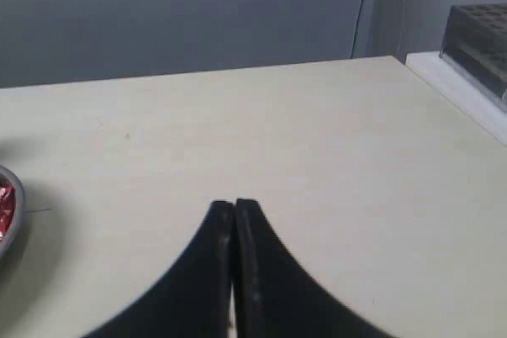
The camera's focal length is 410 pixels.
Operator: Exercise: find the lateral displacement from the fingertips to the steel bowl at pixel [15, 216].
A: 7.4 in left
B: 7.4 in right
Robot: A
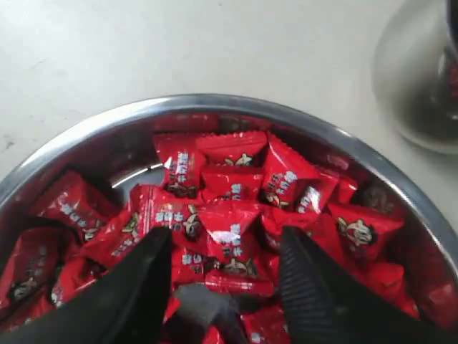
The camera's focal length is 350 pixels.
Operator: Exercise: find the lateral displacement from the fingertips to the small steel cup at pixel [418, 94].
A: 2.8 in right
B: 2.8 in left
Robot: A
